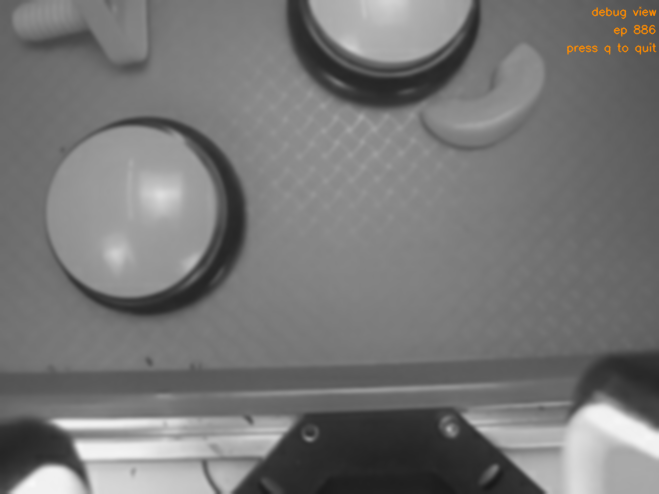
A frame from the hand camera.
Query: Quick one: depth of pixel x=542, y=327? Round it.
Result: 30 cm
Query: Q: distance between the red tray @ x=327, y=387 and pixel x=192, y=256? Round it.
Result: 8 cm
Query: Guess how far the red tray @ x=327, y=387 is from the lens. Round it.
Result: 28 cm
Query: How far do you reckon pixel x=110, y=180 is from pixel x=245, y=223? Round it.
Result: 6 cm
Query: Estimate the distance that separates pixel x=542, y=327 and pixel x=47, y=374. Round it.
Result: 23 cm
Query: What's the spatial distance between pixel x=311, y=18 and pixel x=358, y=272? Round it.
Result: 11 cm
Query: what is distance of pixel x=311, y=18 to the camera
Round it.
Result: 28 cm
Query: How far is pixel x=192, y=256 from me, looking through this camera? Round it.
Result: 26 cm
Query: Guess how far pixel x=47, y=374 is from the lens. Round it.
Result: 29 cm
